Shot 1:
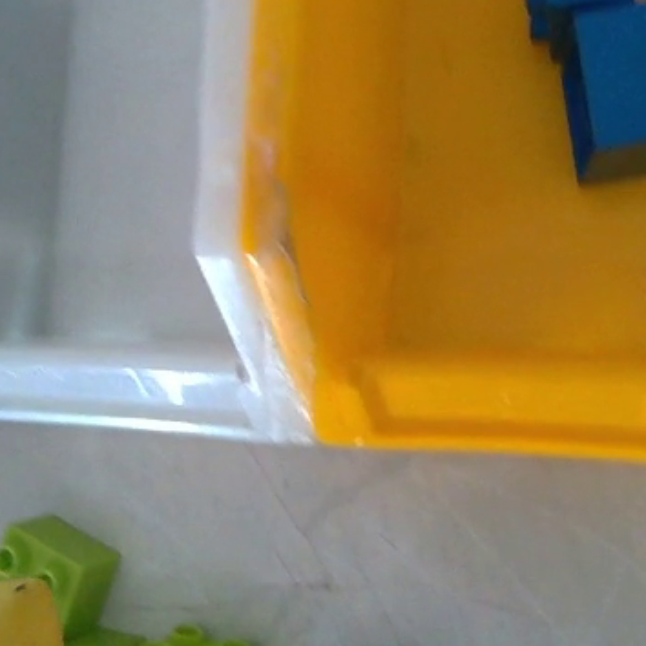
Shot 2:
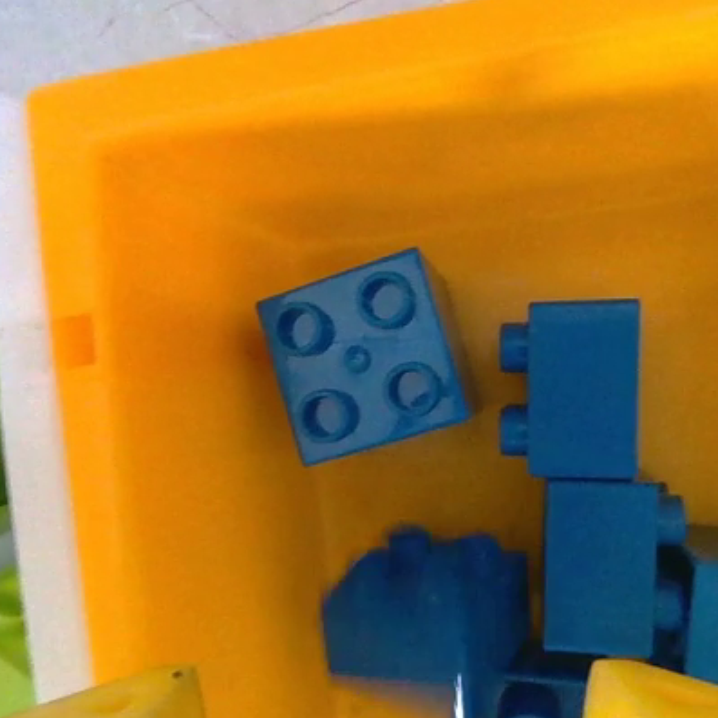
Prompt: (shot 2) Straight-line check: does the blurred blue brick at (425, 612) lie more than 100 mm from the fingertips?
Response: no

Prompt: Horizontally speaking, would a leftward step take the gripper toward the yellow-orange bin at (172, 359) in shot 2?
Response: yes

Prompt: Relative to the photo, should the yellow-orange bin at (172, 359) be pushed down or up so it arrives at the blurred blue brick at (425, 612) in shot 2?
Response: down

